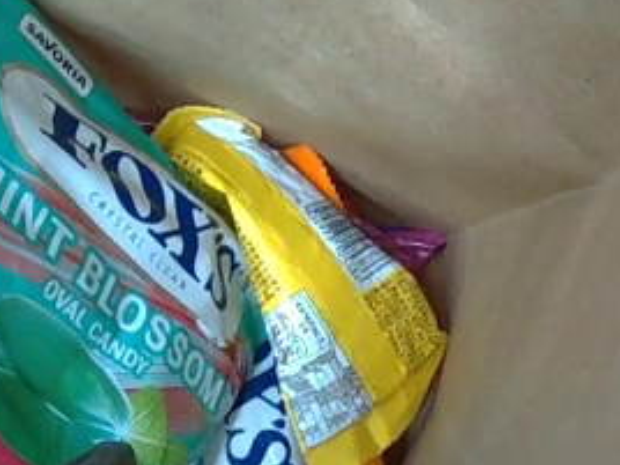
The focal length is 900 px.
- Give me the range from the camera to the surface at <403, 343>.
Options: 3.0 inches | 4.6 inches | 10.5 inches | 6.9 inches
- 10.5 inches
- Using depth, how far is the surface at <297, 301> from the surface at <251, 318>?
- 0.6 inches
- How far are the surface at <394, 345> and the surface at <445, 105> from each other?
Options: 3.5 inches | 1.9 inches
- 3.5 inches
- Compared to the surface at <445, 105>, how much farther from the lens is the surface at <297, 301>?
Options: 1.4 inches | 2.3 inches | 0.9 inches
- 2.3 inches
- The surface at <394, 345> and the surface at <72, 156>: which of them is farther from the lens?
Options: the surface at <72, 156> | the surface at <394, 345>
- the surface at <394, 345>
